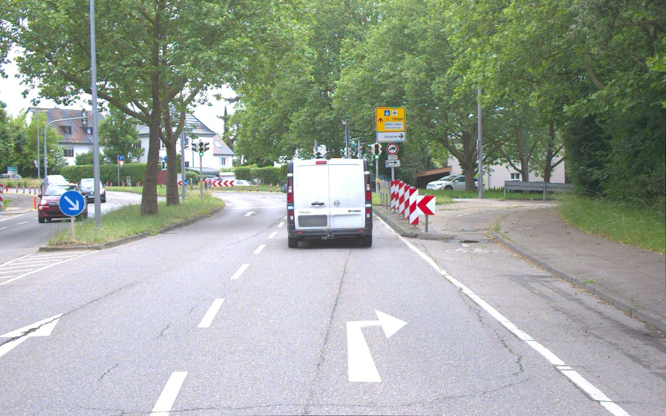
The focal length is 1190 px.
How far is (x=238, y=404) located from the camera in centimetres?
819

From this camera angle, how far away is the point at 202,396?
335 inches

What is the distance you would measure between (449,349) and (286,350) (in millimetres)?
1488

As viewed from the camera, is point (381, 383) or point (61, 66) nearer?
point (381, 383)

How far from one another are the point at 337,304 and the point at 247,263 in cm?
713

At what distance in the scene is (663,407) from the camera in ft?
27.2

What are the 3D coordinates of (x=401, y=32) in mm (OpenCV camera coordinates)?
(4670, -11291, 78928)

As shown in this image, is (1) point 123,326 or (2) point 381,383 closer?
(2) point 381,383

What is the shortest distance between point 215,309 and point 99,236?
14253mm

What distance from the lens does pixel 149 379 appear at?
9279 mm

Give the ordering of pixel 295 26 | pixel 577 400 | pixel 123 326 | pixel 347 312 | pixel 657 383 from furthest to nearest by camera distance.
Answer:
pixel 295 26 → pixel 347 312 → pixel 123 326 → pixel 657 383 → pixel 577 400

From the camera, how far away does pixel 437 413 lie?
26.2ft

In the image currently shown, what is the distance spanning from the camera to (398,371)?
31.3ft

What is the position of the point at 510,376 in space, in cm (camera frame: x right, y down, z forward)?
(142, 135, 936)

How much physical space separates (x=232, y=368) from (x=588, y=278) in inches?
345

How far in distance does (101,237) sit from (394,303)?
1422cm

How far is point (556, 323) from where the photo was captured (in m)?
12.9

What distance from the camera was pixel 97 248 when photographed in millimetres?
26874

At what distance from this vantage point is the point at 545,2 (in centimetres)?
2880

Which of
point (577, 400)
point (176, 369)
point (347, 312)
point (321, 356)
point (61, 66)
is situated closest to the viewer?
point (577, 400)

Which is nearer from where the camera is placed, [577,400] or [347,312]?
[577,400]

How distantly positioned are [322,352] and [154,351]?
1.51m

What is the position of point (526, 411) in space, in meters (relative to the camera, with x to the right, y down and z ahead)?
(1.32, 1.39, 8.04)
